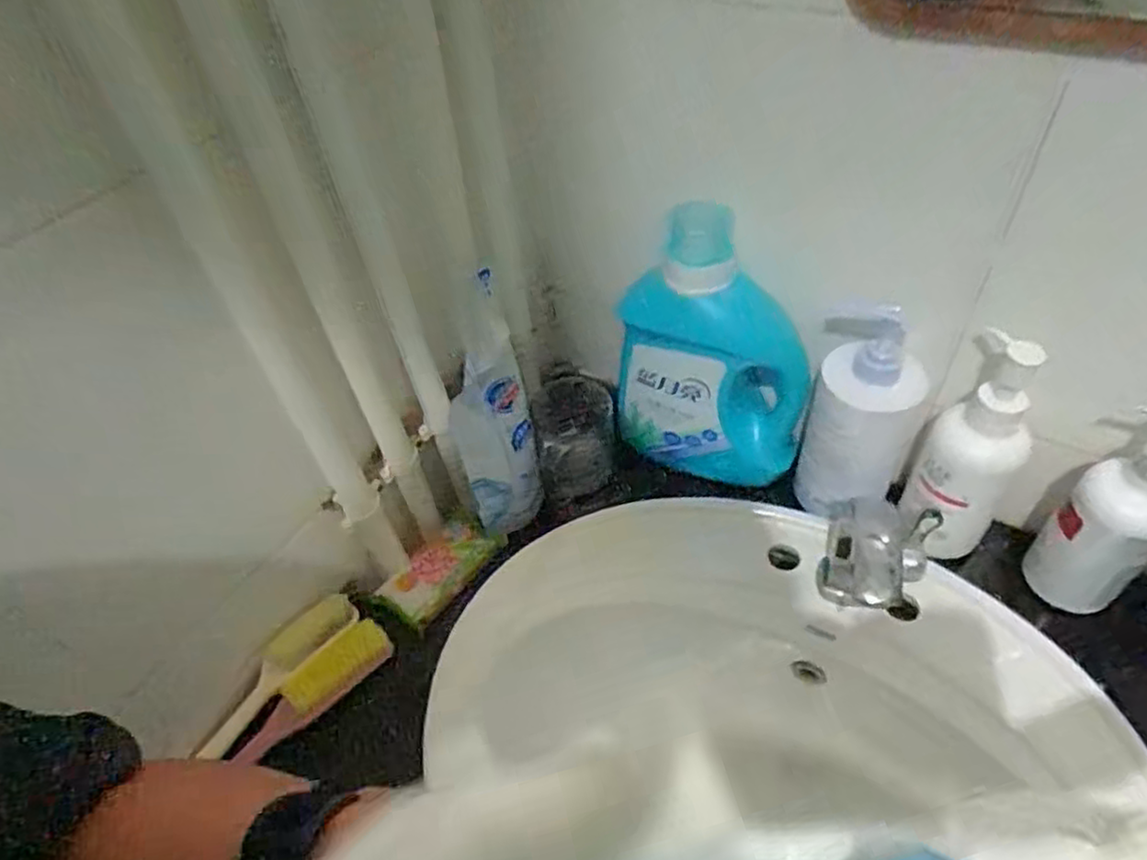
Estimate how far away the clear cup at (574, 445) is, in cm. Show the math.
Edges: (569, 372), (585, 497)
Real size: about 12.3 cm
Size in the image = sqrt((585 - 569)^2 + (497 - 372)^2) = 126 px
Focal length: about 710 px
Distance = focal length * real size / size in the image = 710 * 12.3 / 126 = 69.3 cm
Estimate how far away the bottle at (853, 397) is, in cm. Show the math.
Edges: (868, 307), (827, 515)
Real size: about 18.0 cm
Size in the image = sqrt((868 - 827)^2 + (515 - 307)^2) = 212 px
Distance = focal length * real size / size in the image = 710 * 18.0 / 212 = 60.3 cm
